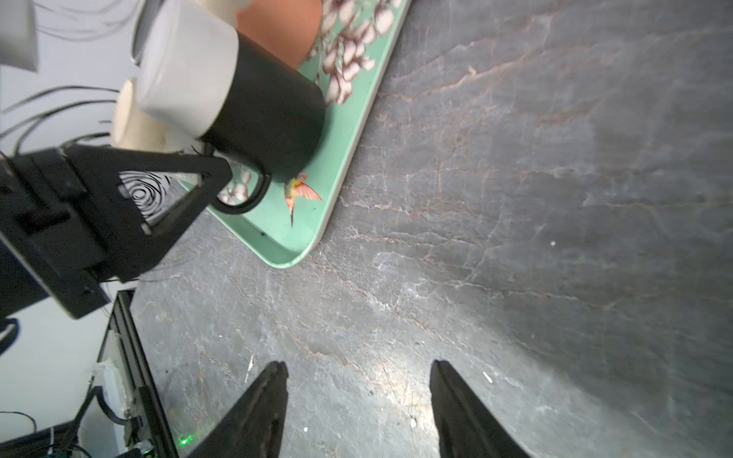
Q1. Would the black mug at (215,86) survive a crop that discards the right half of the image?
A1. yes

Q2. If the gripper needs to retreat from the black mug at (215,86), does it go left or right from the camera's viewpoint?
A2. right

